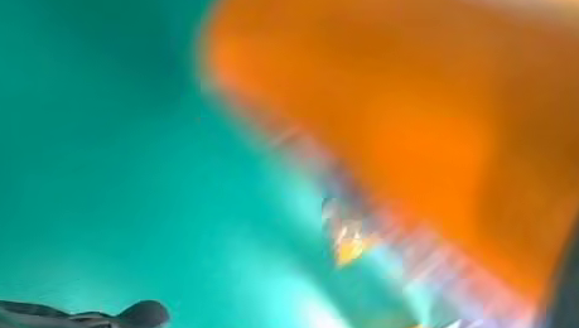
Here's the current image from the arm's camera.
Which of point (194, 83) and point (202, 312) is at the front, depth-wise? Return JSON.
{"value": "point (194, 83)"}
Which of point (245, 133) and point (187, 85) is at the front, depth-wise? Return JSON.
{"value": "point (187, 85)"}
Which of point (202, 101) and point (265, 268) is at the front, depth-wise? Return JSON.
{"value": "point (202, 101)"}
